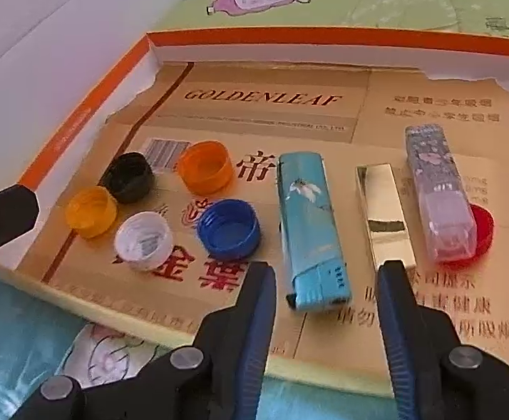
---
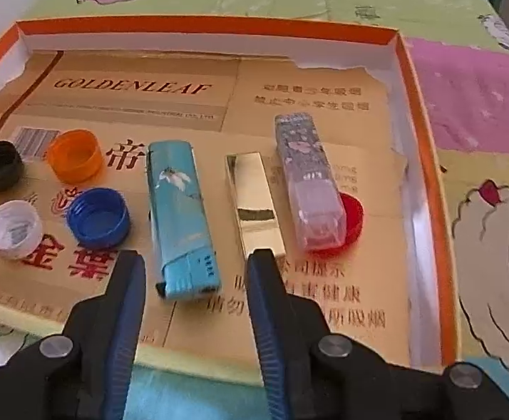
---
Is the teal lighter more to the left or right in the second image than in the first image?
left

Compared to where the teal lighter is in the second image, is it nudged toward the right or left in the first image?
right

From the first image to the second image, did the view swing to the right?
yes

